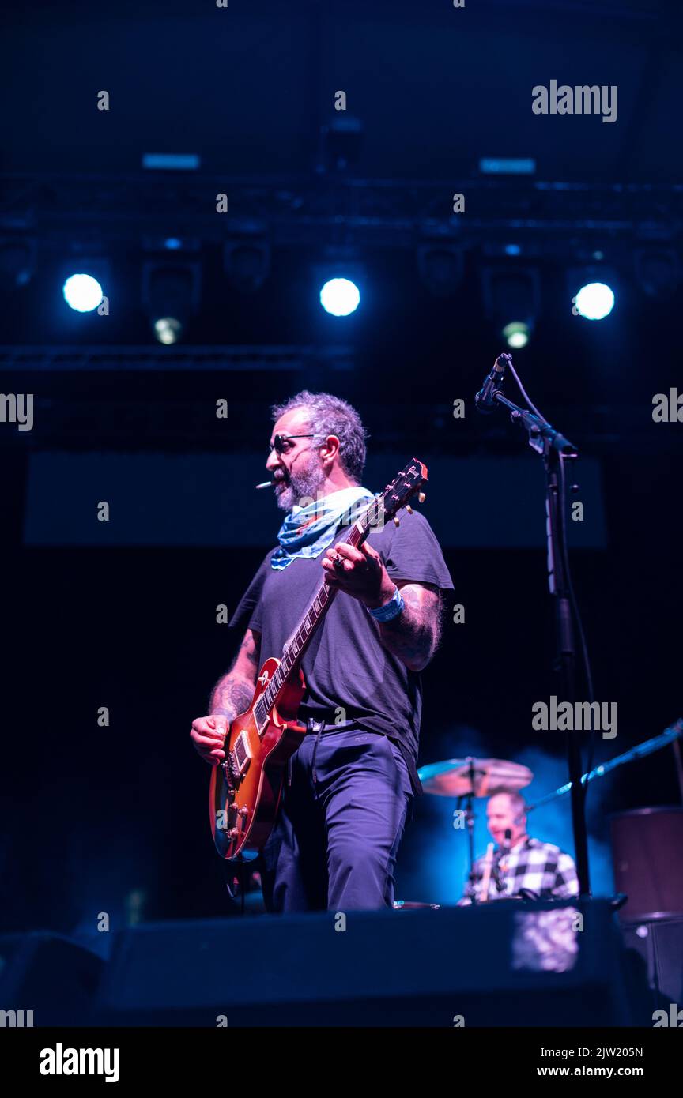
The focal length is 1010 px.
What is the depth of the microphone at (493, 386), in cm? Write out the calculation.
Edges: (508, 357), (479, 410)
True span parallel to the image plane ≈ 18.2 cm
Apparent span = √((508 − 479)² + (410 − 357)²) = 60 px
Distance = focal length × true span / apparent span = 1010 × 18.2 / 60 = 306.4 cm
